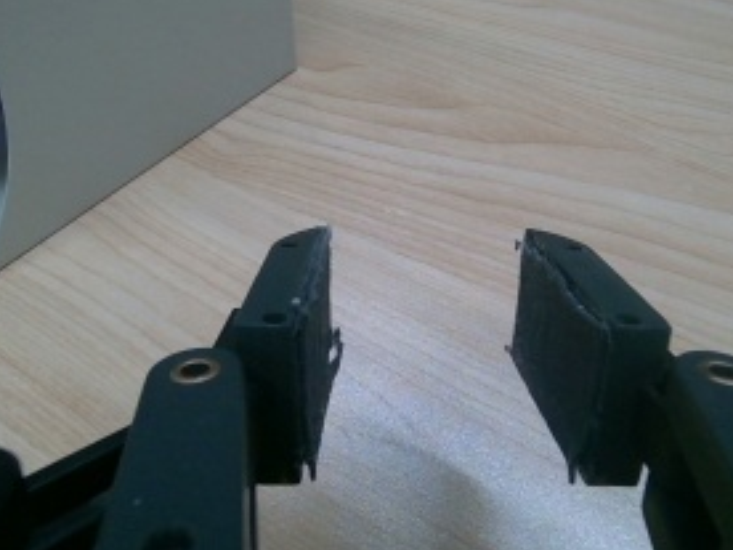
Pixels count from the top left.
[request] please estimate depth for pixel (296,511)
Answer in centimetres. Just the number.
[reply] 11.9
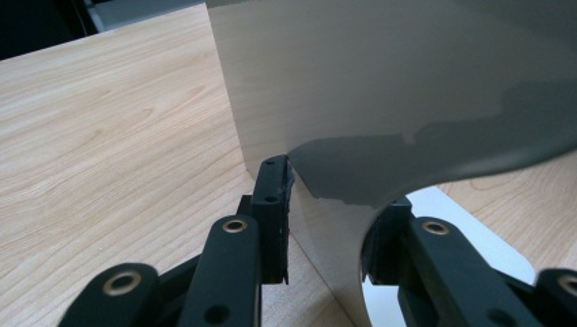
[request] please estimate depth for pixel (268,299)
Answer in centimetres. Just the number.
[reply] 13.2
